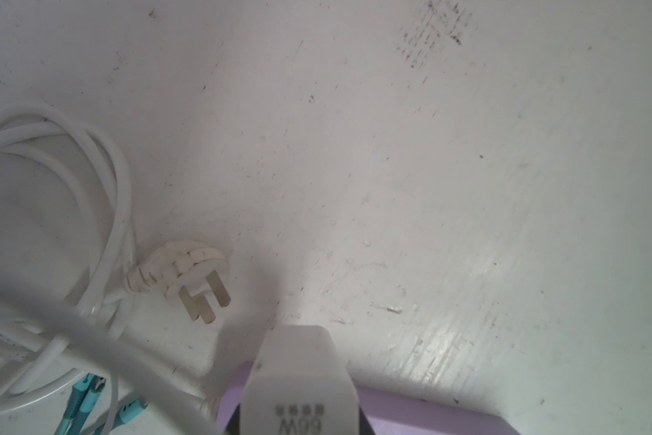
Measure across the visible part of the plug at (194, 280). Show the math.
Physical size ≈ 4.7 cm
Endpoints: (146, 259), (229, 295)
Apparent size = √((229 - 146)² + (295 - 259)²) = 90 px
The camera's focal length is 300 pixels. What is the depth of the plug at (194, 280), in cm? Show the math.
Distance from the camera = focal length · physical size / apparent size = 300 · 4.7 / 90 = 15.7 cm
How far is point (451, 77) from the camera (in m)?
0.169
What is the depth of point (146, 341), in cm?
17.3
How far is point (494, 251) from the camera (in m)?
0.167
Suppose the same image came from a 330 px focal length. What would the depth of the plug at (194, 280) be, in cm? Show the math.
Distance from the camera = focal length · physical size / apparent size = 330 · 4.7 / 90 = 17.2 cm
